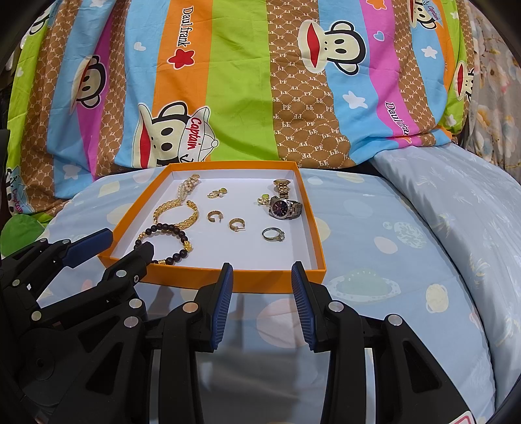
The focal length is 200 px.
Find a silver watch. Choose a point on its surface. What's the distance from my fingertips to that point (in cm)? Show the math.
Where the fingertips would meet: at (263, 275), depth ≈ 12.9 cm
Silver watch: at (281, 208), depth ≈ 23.5 cm
Forward = object depth − fingertip depth = 23.5 − 12.9 = 10.6 cm
Right of the fingertips ≈ 2.2 cm
Down from the fingertips ≈ -5.0 cm
Total distance = √(forward² + right² + down²) = √(10.6² + 2.2² + (-5.0)²) = 11.9 cm
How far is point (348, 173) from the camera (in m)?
0.344
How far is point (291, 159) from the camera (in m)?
0.375
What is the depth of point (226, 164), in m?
0.305
